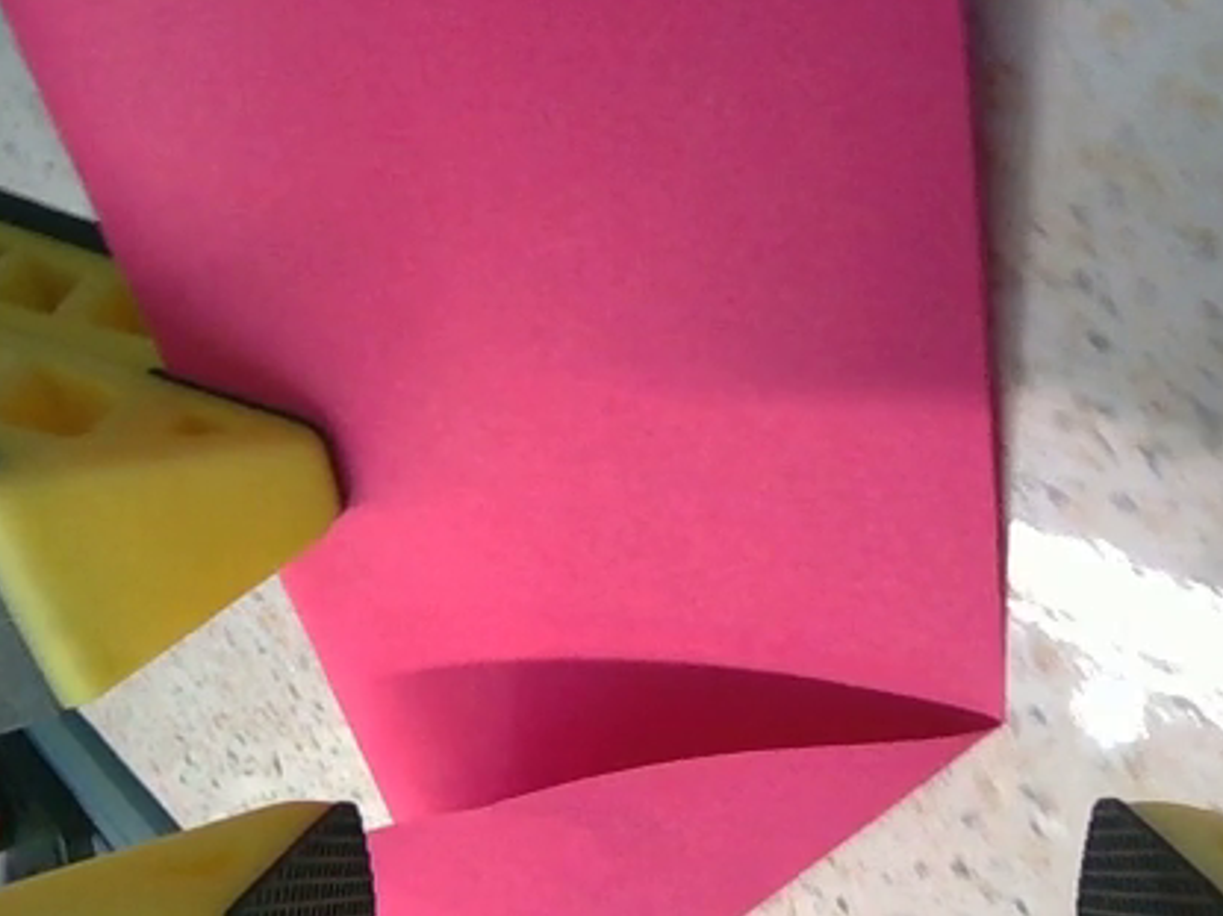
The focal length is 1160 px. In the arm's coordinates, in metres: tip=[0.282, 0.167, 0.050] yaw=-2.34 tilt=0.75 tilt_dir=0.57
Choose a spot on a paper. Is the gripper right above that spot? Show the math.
Paper: pixel (531, 157)
Spot straight below the gripper: (999, 662)
Error right in the picture ≈ -0.042 m
Error up in the picture ≈ 0.053 m
Picture right, in the arm's axes = (cos(yaw), sin(yaw)) = (cos(-2.34), sin(-2.34)) = (-0.696, -0.718)
Picture up, in the arm's axes = (-sin(yaw), cos(yaw)) = (0.718, -0.696)
Move = error right × picture right + error up × picture up = -0.042 × (-0.696, -0.718) + 0.053 × (0.718, -0.696) = (0.067, -0.007) m
Target = tip + move = (0.282, 0.167) + (0.067, -0.007) = (0.349, 0.160) m
Distance to move = √(0.067² + (-0.007)²) = 0.067 m
Lined up (within 0.02 m)? 0.067 ≥ 0.02, so no
